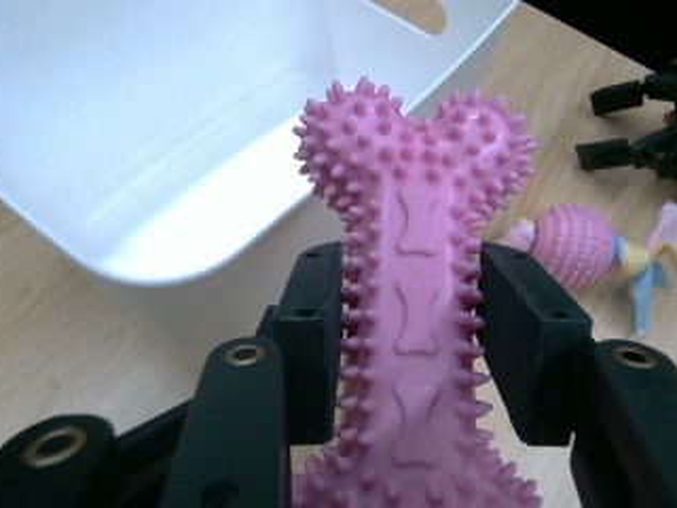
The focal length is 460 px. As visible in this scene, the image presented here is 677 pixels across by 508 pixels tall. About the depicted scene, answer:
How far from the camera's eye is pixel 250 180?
34.4cm

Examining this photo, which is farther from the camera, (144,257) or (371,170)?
(144,257)

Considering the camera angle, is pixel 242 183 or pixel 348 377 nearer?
pixel 348 377

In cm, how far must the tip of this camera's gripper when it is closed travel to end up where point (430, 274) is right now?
3.1

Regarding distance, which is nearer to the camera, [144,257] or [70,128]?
[70,128]

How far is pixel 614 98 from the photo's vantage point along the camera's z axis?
0.39 m

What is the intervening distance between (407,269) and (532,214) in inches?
11.89

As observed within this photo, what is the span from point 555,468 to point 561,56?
391mm

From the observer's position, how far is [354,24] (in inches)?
13.35

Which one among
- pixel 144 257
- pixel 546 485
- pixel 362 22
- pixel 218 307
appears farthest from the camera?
pixel 362 22

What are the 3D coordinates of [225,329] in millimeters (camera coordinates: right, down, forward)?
(-46, 31, 192)

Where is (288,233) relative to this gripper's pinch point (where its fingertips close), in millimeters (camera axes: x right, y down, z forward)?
(-34, -15, 52)

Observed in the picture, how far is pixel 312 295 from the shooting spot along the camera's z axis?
7.9 centimetres

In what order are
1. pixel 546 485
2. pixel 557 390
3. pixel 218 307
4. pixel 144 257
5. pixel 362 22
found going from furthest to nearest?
pixel 362 22, pixel 144 257, pixel 546 485, pixel 218 307, pixel 557 390

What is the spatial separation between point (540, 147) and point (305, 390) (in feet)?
1.23

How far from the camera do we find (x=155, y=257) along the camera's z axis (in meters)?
0.31

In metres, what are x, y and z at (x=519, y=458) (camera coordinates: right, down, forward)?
(0.106, 0.120, 0.262)

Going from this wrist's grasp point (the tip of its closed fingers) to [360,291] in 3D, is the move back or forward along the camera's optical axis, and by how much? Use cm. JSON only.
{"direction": "back", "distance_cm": 2.9}

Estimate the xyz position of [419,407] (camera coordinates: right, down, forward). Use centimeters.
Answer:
(1.3, 2.5, 7.4)

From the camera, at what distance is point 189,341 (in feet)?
0.66

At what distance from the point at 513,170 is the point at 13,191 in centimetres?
25.8

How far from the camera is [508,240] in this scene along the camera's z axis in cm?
29.9

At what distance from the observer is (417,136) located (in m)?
0.09

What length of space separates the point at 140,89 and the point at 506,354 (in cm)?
29.4

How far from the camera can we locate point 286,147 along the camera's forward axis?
0.36 meters

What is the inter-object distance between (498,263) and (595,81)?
0.45 metres

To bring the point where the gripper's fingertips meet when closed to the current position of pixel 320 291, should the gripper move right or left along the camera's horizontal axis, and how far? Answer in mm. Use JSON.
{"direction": "left", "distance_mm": 20}
